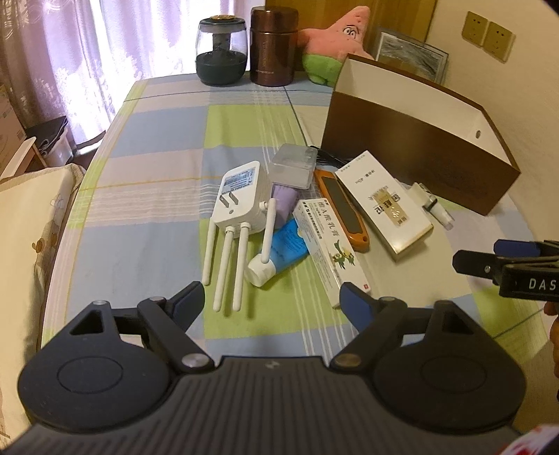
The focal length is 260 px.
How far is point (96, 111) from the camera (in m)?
1.304
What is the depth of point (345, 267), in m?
0.263
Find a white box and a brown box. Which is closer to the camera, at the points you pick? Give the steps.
White box: at (332, 254), depth ≈ 26.8 cm
Brown box: at (429, 134), depth ≈ 30.5 cm
Depths: 26.8 < 30.5
Closer: white box
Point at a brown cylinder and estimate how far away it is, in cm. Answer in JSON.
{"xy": [274, 24], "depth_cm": 44.0}
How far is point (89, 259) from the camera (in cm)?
26.7
